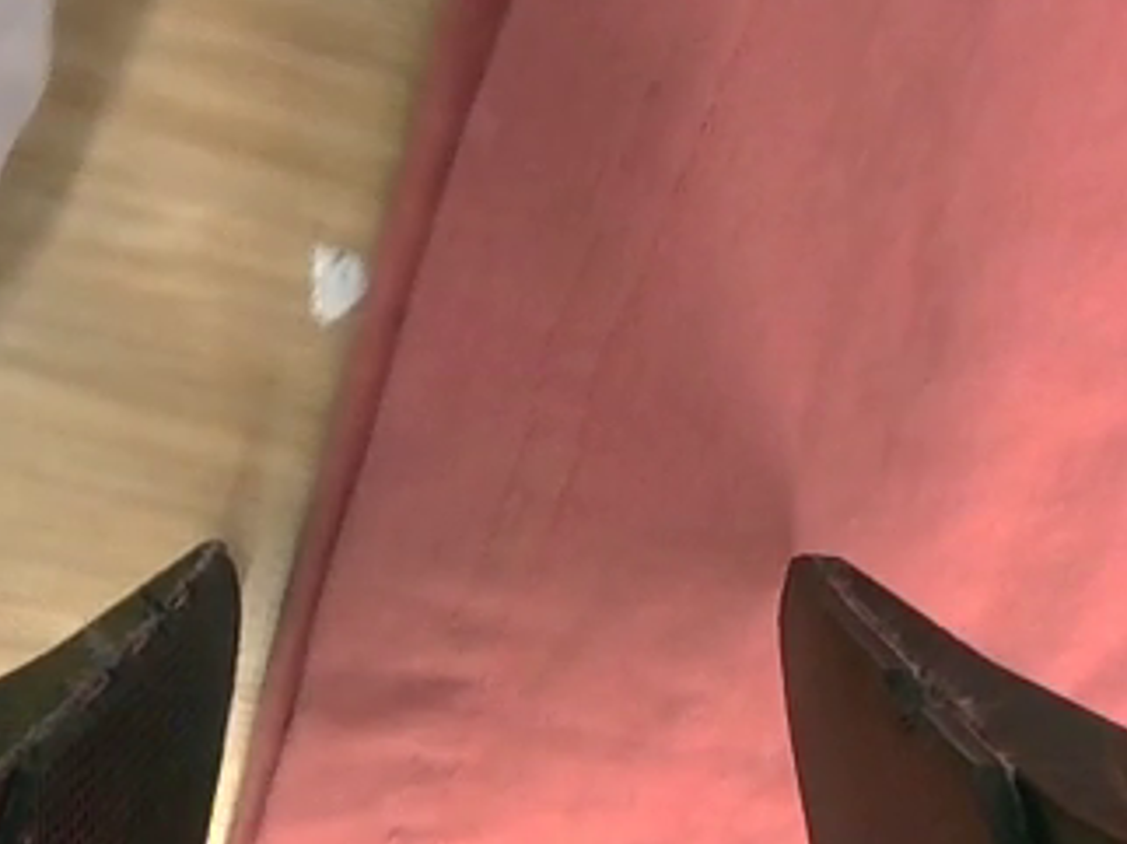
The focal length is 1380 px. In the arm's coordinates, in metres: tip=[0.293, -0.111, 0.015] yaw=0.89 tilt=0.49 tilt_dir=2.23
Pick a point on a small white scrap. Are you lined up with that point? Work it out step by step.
Small white scrap: at (341, 271)
Spot straight below the gripper: (513, 555)
Offset right in the image ≈ -0.018 m
Offset up in the image ≈ 0.033 m
Image right, in the arm's axes = (cos(yaw), sin(yaw)) = (cos(0.89), sin(0.89)) = (0.629, 0.777)
Image up, in the arm's axes = (-sin(yaw), cos(yaw)) = (-0.777, 0.629)
Move = offset right × image right + offset up × image up = -0.018 × (0.629, 0.777) + 0.033 × (-0.777, 0.629) = (-0.037, 0.007) m
Target = tip + move = (0.293, -0.111) + (-0.037, 0.007) = (0.256, -0.104) m
Length of the move = √((-0.037)² + 0.007²) = 0.038 m
Lined up (within 0.02 m)? 0.038 ≥ 0.02, so no
